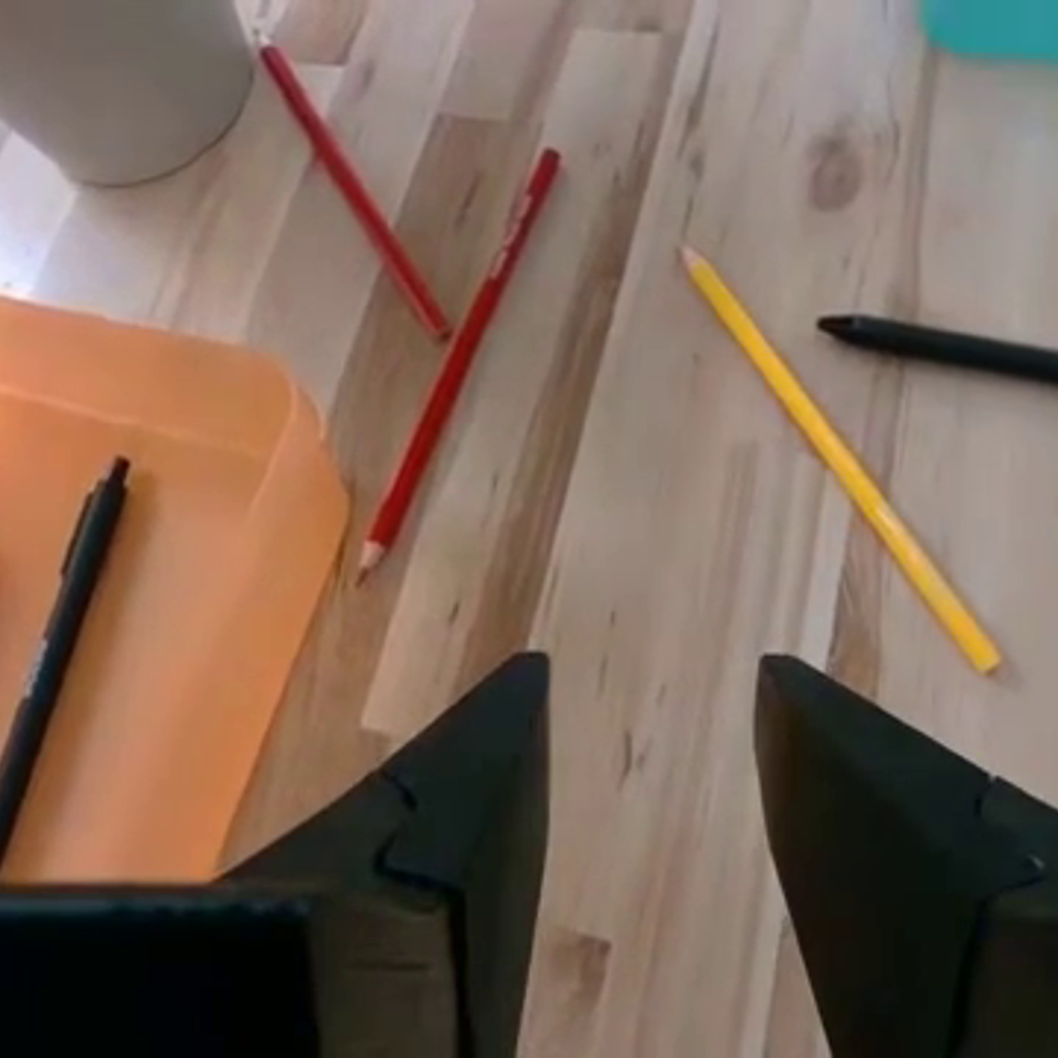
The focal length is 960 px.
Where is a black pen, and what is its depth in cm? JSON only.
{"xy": [48, 677], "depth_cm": 30.0}
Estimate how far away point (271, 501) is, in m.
0.253
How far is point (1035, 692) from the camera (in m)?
0.269
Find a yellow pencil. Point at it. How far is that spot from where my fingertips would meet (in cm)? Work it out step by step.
Where the fingertips would meet: at (671, 703), depth ≈ 11.0 cm
Yellow pencil: at (841, 456), depth ≈ 29.6 cm
Ahead = object depth - fingertip depth = 29.6 - 11.0 = 18.6 cm
Right of the fingertips ≈ 7.0 cm
Down from the fingertips ≈ -4.4 cm
Distance = √(ahead² + right² + down²) = √(18.6² + 7.0² + (-4.4)²) = 20.4 cm
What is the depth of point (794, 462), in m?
0.300
